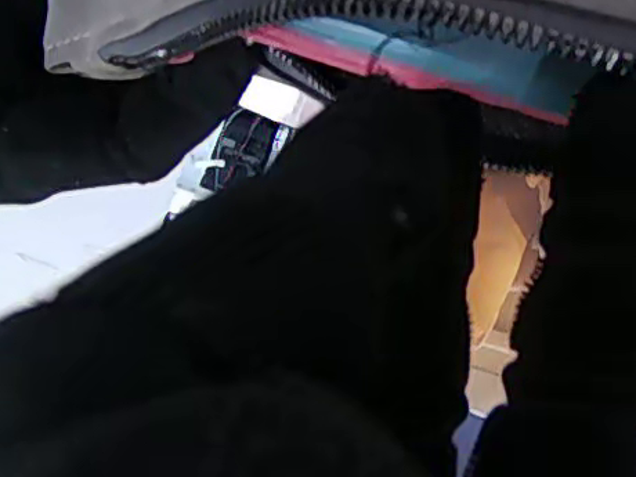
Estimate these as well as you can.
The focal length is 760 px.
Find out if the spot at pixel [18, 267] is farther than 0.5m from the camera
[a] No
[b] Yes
[b] Yes
